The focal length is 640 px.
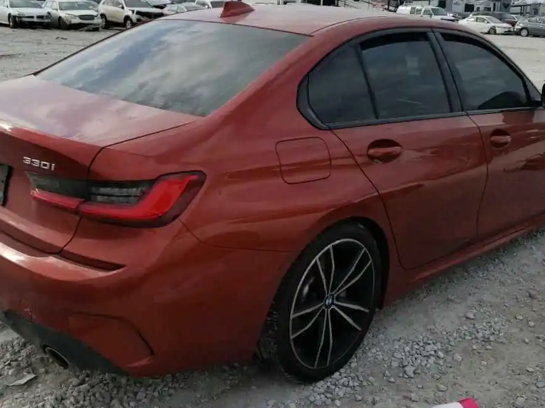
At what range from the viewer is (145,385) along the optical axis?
2901 mm

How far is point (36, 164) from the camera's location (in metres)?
2.31

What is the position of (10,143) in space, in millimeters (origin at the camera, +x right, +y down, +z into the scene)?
(-993, -231, 2404)

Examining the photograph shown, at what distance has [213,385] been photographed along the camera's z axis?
116 inches

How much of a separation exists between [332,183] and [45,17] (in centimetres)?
2836

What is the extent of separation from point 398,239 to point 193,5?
117ft

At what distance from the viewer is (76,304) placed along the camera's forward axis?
2222 mm

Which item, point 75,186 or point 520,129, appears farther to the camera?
point 520,129

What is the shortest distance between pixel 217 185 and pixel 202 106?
1.34 ft

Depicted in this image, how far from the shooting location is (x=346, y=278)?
2.93m

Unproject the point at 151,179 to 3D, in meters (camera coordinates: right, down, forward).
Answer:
(-0.42, -0.09, 2.21)

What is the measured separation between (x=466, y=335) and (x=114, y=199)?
2128 millimetres

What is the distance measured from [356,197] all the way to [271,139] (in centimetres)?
50

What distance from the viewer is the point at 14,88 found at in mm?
2943

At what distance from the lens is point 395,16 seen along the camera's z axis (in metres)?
3.45

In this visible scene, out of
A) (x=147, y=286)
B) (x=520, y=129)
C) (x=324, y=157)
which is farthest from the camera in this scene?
(x=520, y=129)

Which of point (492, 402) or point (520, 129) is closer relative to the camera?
point (492, 402)

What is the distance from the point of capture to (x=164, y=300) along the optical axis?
7.40 ft

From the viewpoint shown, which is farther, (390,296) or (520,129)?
(520,129)

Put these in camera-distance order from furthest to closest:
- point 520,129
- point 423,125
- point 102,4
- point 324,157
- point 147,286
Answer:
point 102,4, point 520,129, point 423,125, point 324,157, point 147,286

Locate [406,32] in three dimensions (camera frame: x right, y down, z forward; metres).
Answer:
(0.71, -0.91, 3.37)

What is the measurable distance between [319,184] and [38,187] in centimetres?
109

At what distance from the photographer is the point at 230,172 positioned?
2374 mm
